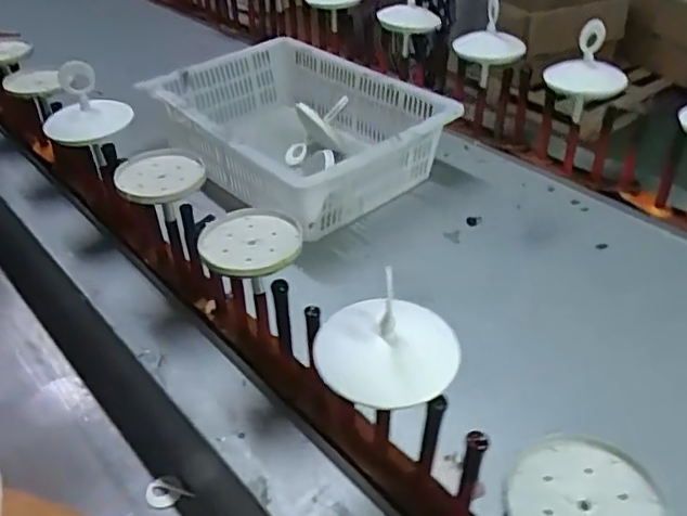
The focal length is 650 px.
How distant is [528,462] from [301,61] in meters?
1.04

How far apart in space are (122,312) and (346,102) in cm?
57.8

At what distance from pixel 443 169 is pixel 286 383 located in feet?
1.84

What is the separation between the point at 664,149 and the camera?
0.97m

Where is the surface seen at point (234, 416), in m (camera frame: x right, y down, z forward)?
(-0.123, 0.180, 0.731)

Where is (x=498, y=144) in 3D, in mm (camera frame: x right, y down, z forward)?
(297, -216, 1232)

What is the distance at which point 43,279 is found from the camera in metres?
1.03

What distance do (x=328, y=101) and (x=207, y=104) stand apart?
27.2 centimetres

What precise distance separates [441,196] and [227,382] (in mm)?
531

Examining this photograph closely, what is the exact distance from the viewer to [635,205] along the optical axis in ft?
3.40

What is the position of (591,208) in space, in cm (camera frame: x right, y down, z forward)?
(40.5, -8.1, 105.7)

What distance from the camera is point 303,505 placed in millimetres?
663

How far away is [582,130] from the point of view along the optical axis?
105.8 cm

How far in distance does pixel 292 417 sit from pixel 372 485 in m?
0.13

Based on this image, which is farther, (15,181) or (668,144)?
(15,181)

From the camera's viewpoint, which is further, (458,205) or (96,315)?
(458,205)

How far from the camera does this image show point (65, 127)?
2.745ft

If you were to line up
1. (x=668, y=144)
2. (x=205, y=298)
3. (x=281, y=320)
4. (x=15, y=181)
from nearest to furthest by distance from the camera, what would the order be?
(x=281, y=320) < (x=205, y=298) < (x=668, y=144) < (x=15, y=181)

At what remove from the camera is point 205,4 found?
1.69 metres

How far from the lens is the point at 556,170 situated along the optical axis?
1140 mm

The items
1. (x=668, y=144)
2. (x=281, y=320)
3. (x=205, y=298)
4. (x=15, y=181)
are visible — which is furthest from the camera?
(x=15, y=181)

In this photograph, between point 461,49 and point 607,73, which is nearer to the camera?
point 607,73

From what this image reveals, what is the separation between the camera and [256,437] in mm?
732
